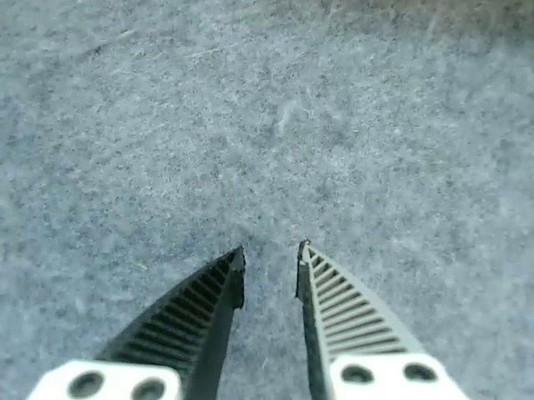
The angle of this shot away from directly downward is 12 degrees.
